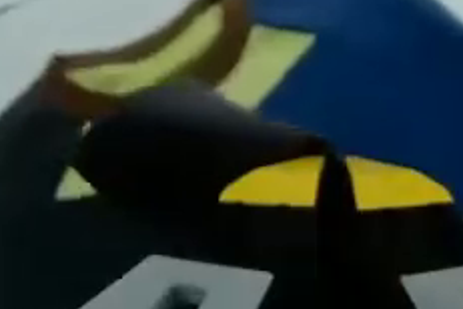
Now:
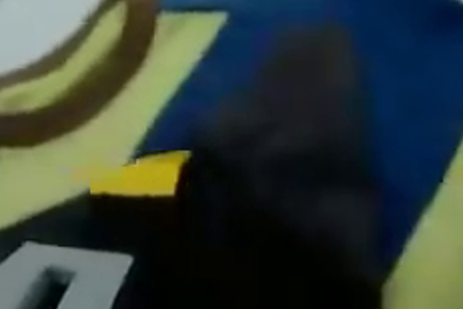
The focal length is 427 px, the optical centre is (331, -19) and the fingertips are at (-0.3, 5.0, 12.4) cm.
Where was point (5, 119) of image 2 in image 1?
[93, 96]
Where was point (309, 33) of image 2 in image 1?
[384, 69]
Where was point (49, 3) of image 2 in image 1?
out of view
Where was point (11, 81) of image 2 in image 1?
[102, 60]
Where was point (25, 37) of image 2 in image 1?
[114, 17]
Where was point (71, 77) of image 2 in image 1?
[162, 69]
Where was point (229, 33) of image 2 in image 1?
[314, 56]
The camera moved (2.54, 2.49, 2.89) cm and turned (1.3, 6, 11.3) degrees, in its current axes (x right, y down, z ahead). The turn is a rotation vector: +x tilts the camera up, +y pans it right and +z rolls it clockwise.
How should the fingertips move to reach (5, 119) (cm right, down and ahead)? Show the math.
Same point in image 1: (93, 96)
Lens distortion: too large to triangulate
Estimated depth: about 15.0 cm
Right of the camera: about -15.5 cm
Down from the camera: about 6.5 cm
From the fingertips = (right, down, depth) - fingertips = (-15.5, 6.5, 15.0) - (-0.3, 5.0, 12.4) = (-15.2, 1.5, 2.6) cm
Between the fingers? no
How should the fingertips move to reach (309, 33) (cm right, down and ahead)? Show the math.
Same point in image 1: (384, 69)
Lens distortion: small
Without the rotation = (384, 69) rotated by (-1.3, -6, -11.3) degrees = (356, 71)
Shift in x = 356 - 309 = 47 px
Pixels from centre = 356 - 331 = 25 px
Depth = (focal length * move right - pixels from centre * move ahead) / shift = (427 * 2.54 - 25 * 2.89) / 47 = (1084.58 - 72.25) / 47 = 1012.33 / 47 = 21.5 cm
Right of the camera = (x - centre x) * depth / focal length = (309 - 331) * 21.5 / 427 = -1.1 cm
Down from the camera = (y - centre y) * depth / focal length = (33 - (-19)) * 21.5 / 427 = 2.6 cm
From the fingertips = (right, down, depth) - fingertips = (-1.1, 2.6, 21.5) - (-0.3, 5.0, 12.4) = (-0.8, -2.4, 9.1) cm
Between the fingers? no
